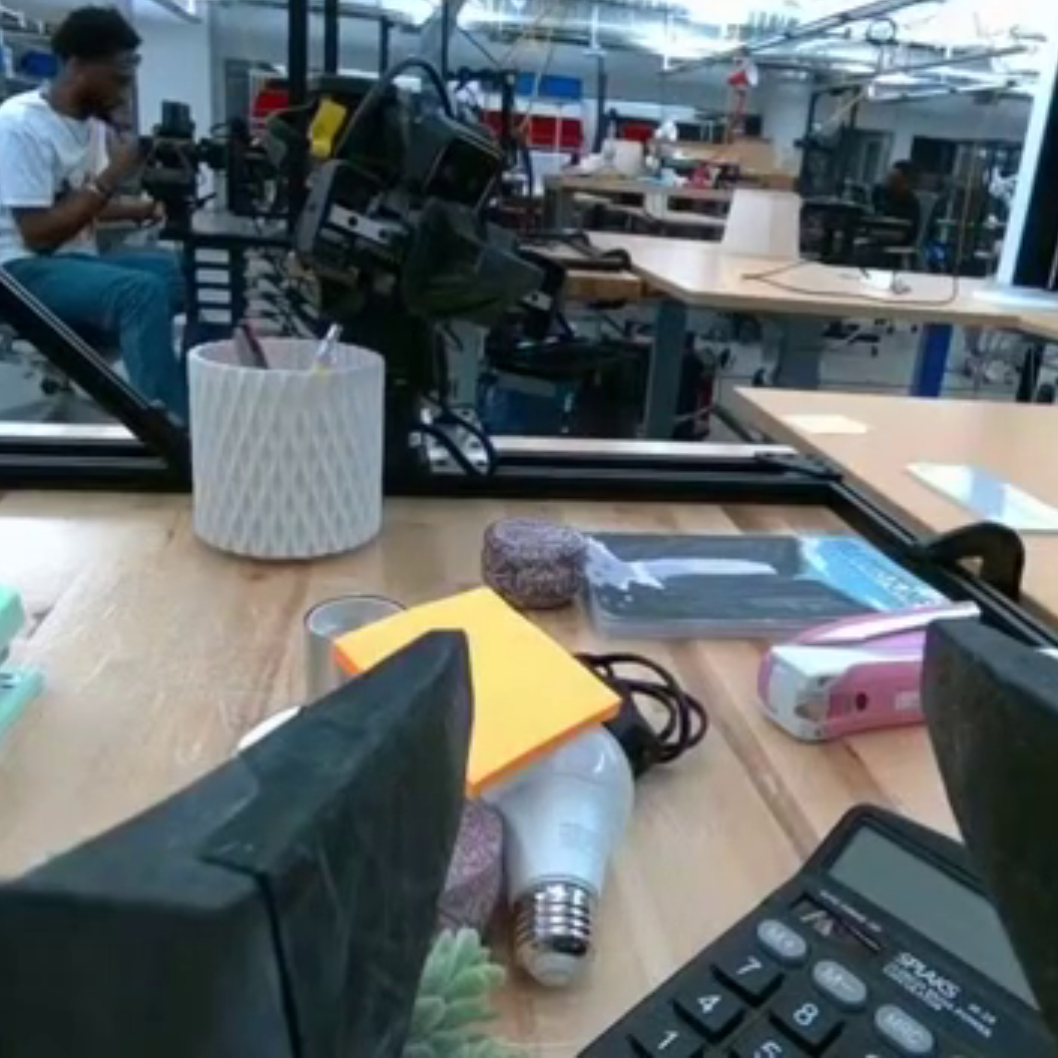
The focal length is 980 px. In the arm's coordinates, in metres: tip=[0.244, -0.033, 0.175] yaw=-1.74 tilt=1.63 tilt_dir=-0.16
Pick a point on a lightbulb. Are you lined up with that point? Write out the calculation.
Lightbulb: pixel (563, 843)
Where the gripper would land if lowered vertically: below the picture
Error right in the picture ~ -0.007 m
Error up in the picture ~ 0.173 m
Picture right, in the arm's axes = (cos(yaw), sin(yaw)) = (cos(-1.74), sin(-1.74)) = (-0.168, -0.986)
Picture up, in the arm's axes = (-sin(yaw), cos(yaw)) = (0.986, -0.168)
Move = error right * picture right + error up * picture up = -0.007 * (-0.168, -0.986) + 0.173 * (0.986, -0.168) = (0.172, -0.022) m
Target = tip + move = (0.244, -0.033) + (0.172, -0.022) = (0.416, -0.055) m
Length of the move = sqrt(0.172**2 + (-0.022)**2) = 0.173 m
Lined up (within 0.02 m)? 0.173 >= 0.02, so no
